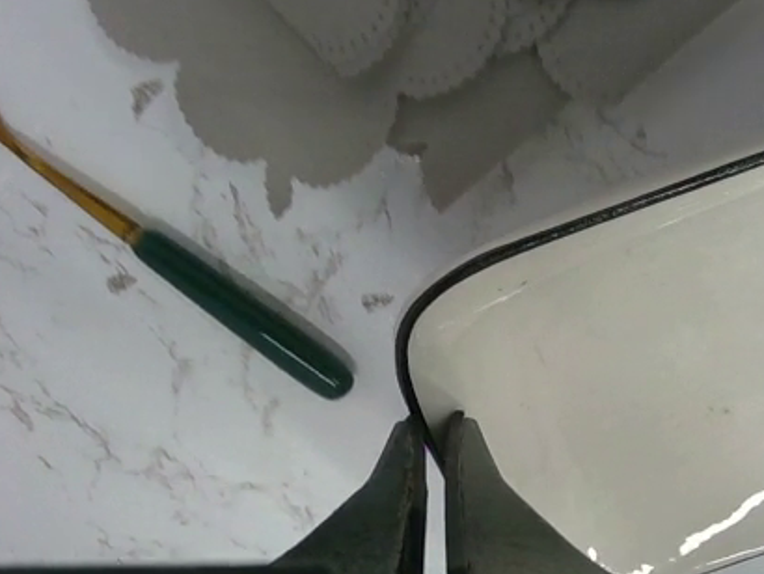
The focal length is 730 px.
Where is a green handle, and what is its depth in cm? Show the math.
Position in the image: (237, 308)
Opposite edges: (138, 239), (347, 388)
Span in pixels = √((347 - 138)² + (388 - 239)²) = 257 px
Physical span ≈ 8.0 cm
Distance from the camera = focal length × physical span / span in pixels = 730 × 8.0 / 257 = 22.7 cm
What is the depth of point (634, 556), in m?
0.201
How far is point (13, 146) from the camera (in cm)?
22.0
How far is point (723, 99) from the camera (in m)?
0.203
